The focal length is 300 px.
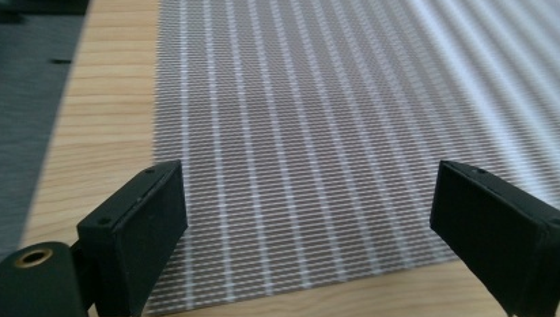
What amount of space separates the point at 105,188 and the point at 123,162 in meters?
0.012

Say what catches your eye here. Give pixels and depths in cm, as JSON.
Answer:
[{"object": "weave", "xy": [301, 131], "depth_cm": 13.0}]

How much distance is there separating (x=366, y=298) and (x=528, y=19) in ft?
0.705

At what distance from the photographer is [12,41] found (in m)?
0.996

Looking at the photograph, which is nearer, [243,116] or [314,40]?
[243,116]

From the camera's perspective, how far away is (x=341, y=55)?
0.513 feet

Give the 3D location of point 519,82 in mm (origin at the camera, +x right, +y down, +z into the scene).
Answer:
(133, -42, 161)

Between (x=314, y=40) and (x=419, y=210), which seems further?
(x=314, y=40)

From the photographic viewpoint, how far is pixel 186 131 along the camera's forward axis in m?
0.125

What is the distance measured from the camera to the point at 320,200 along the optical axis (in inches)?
4.53

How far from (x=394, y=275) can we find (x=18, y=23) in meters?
1.427

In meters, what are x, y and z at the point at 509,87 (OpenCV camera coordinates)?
(0.125, -0.039, 0.158)

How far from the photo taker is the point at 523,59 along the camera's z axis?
0.563 ft

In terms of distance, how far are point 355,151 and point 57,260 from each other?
106 mm

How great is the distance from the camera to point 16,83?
919mm

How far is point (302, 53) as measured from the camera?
0.154m

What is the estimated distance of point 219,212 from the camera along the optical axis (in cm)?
10.9

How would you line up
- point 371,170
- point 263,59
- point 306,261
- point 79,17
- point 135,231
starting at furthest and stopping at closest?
point 79,17 > point 263,59 > point 371,170 > point 306,261 > point 135,231
